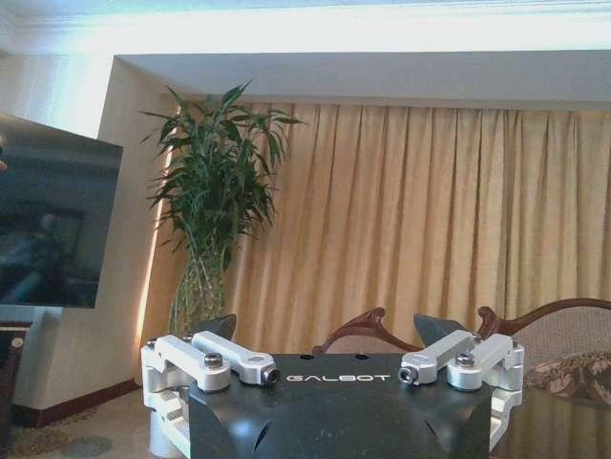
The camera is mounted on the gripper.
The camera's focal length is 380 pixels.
From where the camera sits, does the surface at [25, 260] lie nearer than the surface at [341, 158]?
A) No
B) Yes

B

Depth of the surface at [71, 97] from the viewer?
A) 7.9 ft
B) 5.3 ft

A

Work out how far the surface at [310, 191] is from the camera's viewpoint.
A) 9.3 ft
B) 16.8 ft

A

